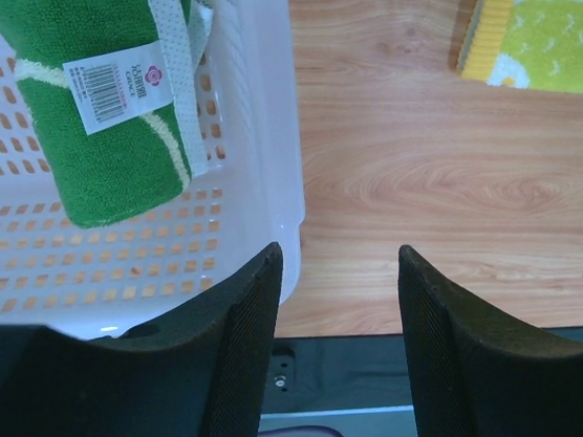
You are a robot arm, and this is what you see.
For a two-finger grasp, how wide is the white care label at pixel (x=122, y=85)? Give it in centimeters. 2.9 centimeters
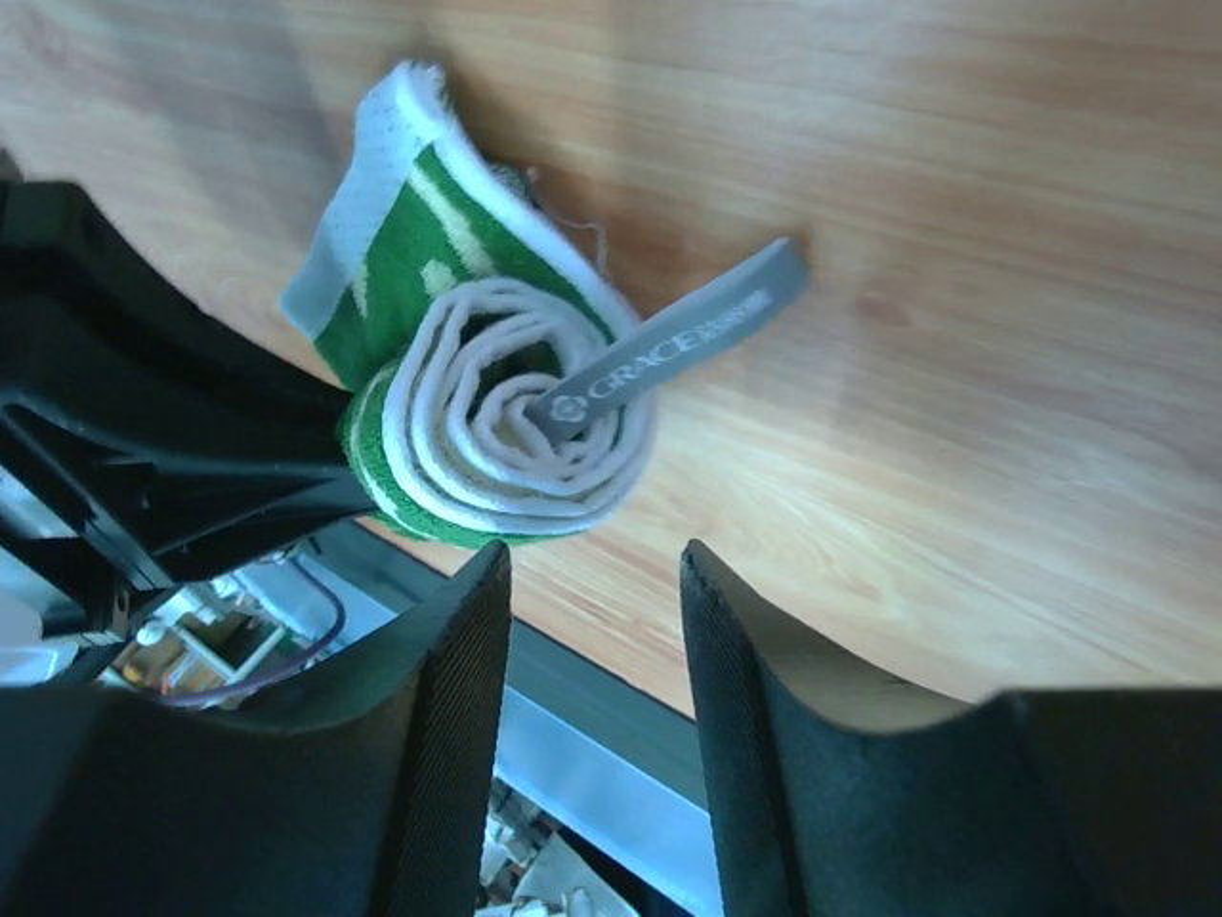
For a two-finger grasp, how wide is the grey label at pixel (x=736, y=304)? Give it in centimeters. 1.1 centimeters
